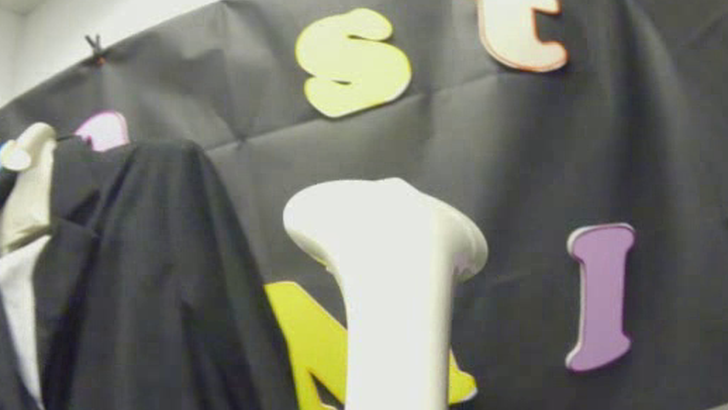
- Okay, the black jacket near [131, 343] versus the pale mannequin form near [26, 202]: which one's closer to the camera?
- The black jacket.
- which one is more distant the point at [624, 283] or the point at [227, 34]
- The point at [227, 34].
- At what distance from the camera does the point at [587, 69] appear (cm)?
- 69.4 centimetres.
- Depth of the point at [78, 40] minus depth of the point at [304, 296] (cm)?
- 27.1 centimetres.
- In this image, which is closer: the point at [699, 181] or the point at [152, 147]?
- The point at [152, 147].
